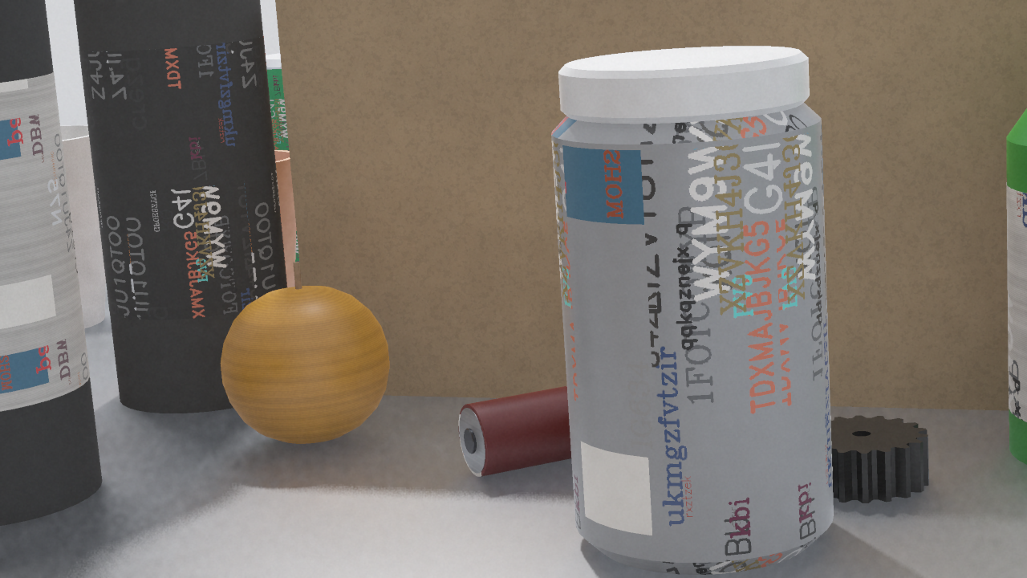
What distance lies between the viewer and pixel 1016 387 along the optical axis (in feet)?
2.000

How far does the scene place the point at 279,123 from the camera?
1.002 m

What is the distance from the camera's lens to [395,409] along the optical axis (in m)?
0.730

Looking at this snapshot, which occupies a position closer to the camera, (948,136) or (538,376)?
(948,136)

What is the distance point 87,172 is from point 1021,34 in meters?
0.474

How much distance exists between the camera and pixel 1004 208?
25.81 inches

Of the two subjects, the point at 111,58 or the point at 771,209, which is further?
the point at 111,58

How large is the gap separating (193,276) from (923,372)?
0.960 ft

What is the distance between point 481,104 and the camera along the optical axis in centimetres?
71.1

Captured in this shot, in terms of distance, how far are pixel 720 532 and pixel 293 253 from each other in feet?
1.387

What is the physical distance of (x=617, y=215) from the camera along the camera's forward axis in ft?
1.669

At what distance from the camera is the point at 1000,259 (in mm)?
660

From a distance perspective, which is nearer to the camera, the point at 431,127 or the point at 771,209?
the point at 771,209

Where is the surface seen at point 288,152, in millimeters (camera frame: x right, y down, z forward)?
(-113, -68, 905)

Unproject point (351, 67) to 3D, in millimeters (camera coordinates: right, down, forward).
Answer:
(-65, -89, 725)

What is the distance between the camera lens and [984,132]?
65.2 cm

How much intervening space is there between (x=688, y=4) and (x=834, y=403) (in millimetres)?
162
